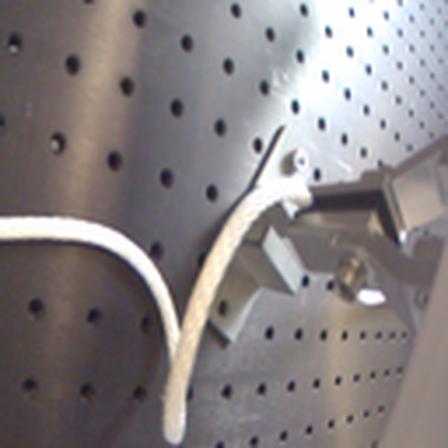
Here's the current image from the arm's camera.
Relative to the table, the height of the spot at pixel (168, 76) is zero centimetres.
